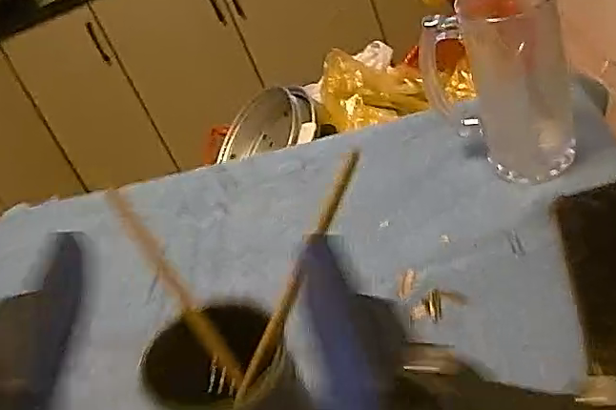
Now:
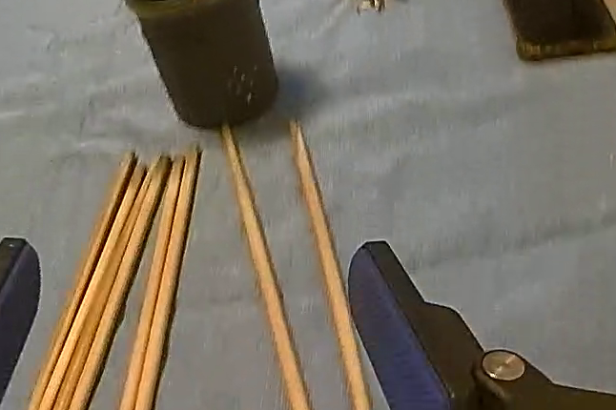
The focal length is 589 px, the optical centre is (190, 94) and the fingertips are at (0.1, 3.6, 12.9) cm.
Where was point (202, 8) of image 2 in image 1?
out of view
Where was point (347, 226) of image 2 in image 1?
out of view
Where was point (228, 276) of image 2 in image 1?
out of view
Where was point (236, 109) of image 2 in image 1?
out of view
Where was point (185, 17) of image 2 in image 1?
out of view
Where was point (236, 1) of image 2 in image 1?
[271, 395]
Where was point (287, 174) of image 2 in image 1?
out of view
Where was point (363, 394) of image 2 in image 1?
out of view
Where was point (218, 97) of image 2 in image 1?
out of view
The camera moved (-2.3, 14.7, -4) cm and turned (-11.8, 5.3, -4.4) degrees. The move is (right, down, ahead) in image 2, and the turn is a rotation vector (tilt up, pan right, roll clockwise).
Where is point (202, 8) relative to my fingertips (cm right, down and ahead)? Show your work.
Match in image 1: out of view, so can't triangulate
Depth ~ 32.1 cm
Right of the camera = (x - centre x) * depth / focal length = (202 - 190) * 32.1 / 589 = 0.7 cm
Down from the camera = (y - centre y) * depth / focal length = (8 - 94) * 32.1 / 589 = -4.7 cm
Offset = (right, down, depth) - fingertips = (0.7, -4.7, 32.1) - (0.1, 3.6, 12.9) = (0.6, -8.3, 19.2) cm
If I closed now, would that point be between the fingertips? no
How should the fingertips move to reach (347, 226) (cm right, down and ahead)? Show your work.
Match in image 1: out of view, so can't triangulate
Depth ~ 28.6 cm
Right of the camera ~ 8.0 cm
Down from the camera ~ 6.7 cm
Offset = (right, down, depth) - fingertips = (8.0, 6.7, 28.6) - (0.1, 3.6, 12.9) = (7.9, 3.1, 15.7) cm
If I closed now, would that point be between the fingertips? no
